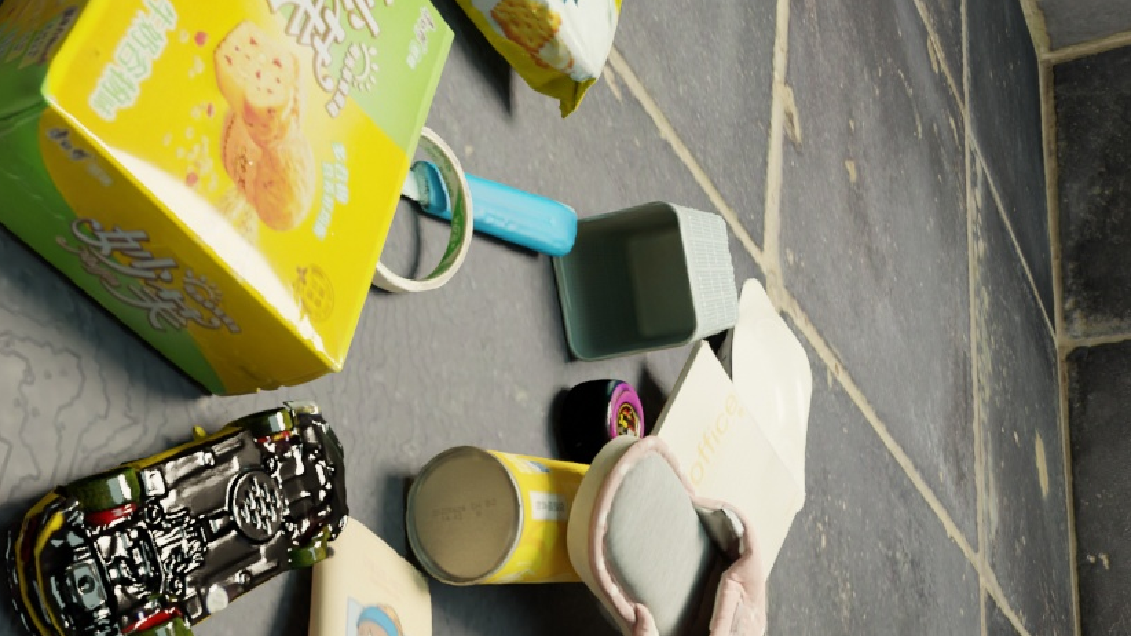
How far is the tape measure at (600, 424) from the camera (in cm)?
78.9
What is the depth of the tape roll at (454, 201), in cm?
64.2
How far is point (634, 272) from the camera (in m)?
0.787
